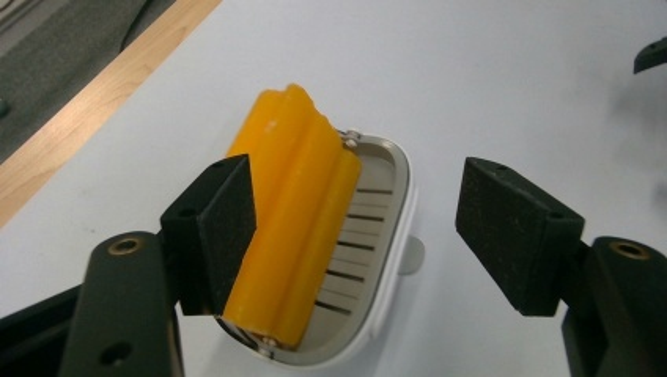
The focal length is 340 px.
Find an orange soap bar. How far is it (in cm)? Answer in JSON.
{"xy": [304, 168], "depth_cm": 17.0}
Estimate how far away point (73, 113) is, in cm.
29.1
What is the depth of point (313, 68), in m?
0.287
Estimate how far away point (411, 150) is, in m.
0.253
